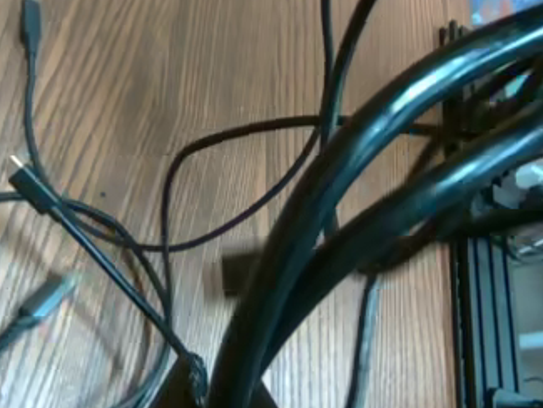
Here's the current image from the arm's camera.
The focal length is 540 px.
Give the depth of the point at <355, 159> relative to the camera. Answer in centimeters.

Approximately 7 centimeters.

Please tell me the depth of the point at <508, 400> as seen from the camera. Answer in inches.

Approximately 17 inches.

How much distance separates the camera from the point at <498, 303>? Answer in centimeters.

Approximately 48 centimeters.

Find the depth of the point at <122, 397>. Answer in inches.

Approximately 12 inches.

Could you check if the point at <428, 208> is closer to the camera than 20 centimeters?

Yes.

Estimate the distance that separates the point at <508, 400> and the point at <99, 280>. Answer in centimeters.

Approximately 33 centimeters.

